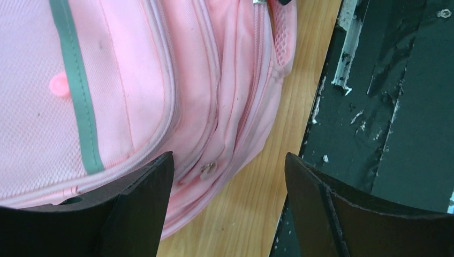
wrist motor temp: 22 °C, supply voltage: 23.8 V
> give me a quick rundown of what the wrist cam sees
A pink mesh fabric item with a green strip lies on a wooden surface beside a scuffed dark area, with two black gripper fingers at the bottom of the frame.
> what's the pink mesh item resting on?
a wooden surface
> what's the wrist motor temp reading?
22 °C
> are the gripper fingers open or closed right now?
open
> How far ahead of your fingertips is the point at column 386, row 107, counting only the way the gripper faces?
0.056 m
